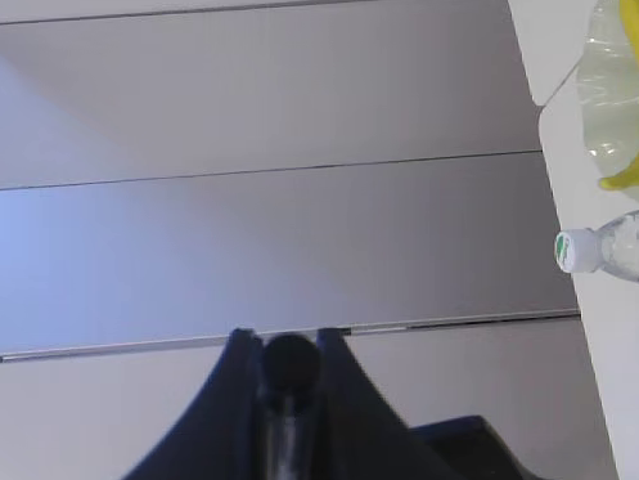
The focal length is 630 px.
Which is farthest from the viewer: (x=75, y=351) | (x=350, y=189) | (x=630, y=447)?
(x=350, y=189)

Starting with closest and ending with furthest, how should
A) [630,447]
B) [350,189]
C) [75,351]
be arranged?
[630,447] → [75,351] → [350,189]

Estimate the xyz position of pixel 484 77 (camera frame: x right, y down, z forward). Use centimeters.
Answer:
(39.4, -38.9, 152.7)

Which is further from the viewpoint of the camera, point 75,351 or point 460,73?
point 460,73

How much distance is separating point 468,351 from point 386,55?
71.7cm

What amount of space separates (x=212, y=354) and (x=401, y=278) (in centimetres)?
42.8

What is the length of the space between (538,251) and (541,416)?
0.339 m

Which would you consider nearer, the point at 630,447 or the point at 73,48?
the point at 630,447

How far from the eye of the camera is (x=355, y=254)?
1381 mm

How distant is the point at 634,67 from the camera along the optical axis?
64.4 centimetres

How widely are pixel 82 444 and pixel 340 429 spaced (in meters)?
1.300

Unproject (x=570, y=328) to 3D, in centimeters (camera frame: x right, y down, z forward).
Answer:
(51.3, 18.1, 133.9)

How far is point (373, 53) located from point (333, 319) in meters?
0.655

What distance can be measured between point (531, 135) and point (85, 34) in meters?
1.090

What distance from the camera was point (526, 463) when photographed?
1.284 metres

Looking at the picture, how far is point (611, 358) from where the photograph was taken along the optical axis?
0.785 m

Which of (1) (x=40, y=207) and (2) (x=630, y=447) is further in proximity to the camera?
(1) (x=40, y=207)

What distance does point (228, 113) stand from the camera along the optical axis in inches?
57.68

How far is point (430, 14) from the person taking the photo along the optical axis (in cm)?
155.1

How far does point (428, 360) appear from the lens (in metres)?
1.314

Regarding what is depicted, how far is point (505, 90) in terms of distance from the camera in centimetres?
152.3

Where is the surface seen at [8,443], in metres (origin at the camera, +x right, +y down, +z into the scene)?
(-0.608, 0.396, 1.230)

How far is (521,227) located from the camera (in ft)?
4.647
